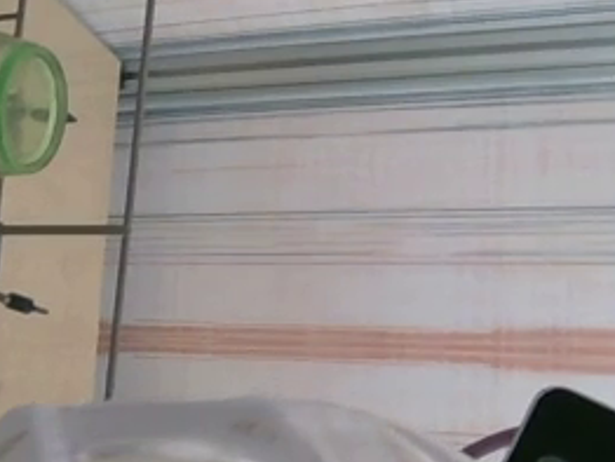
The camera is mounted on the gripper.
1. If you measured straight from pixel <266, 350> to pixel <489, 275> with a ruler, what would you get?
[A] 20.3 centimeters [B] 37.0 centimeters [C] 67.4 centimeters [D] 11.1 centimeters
[A] 20.3 centimeters
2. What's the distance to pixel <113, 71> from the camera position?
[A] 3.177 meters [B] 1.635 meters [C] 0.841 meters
[C] 0.841 meters
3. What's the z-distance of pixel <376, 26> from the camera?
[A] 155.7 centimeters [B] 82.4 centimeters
[B] 82.4 centimeters
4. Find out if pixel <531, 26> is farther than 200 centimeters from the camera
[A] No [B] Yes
[A] No
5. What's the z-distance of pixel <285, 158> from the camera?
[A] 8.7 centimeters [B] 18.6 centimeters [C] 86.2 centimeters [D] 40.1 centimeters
[C] 86.2 centimeters
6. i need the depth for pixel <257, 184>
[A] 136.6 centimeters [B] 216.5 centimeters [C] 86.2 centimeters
[C] 86.2 centimeters
